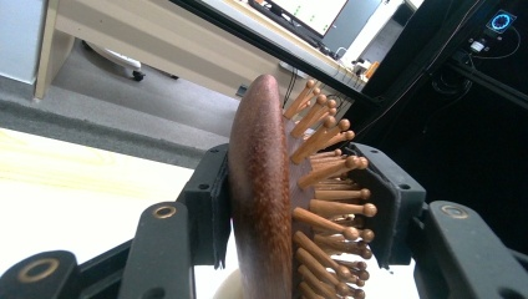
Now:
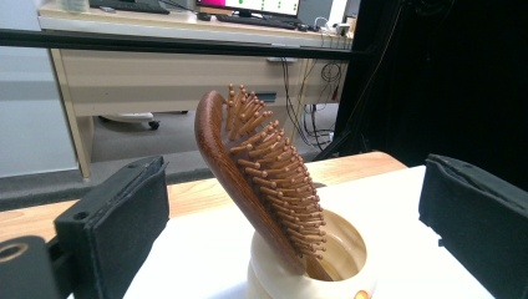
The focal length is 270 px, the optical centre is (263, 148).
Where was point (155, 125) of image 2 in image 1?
[138, 76]
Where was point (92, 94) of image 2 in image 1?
[85, 13]
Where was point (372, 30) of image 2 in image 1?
[387, 83]
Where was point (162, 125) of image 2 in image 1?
[146, 80]
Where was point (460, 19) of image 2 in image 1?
[465, 109]
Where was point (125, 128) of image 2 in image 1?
[105, 66]
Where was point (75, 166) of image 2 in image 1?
[30, 80]
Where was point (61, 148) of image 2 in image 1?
[21, 55]
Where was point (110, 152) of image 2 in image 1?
[77, 83]
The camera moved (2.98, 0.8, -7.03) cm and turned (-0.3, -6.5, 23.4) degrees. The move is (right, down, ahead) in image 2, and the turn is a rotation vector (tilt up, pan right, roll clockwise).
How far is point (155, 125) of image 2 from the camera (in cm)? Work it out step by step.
In image 1: (138, 76)
Lens distortion: small
With the camera's turn undone = (138, 76) rotated by (0.3, 6.5, -23.4) degrees = (155, 125)
Shift in x = 155 - 155 = 0 px, too small to triangulate
Depth ~ 177.0 cm
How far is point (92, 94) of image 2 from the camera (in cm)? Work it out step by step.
In image 1: (85, 13)
Lens distortion: small
With the camera's turn undone = (85, 13) rotated by (0.3, 6.5, -23.4) degrees = (90, 91)
Shift in y = 91 - 94 = -3 px, too small to triangulate
Depth ~ 115.9 cm
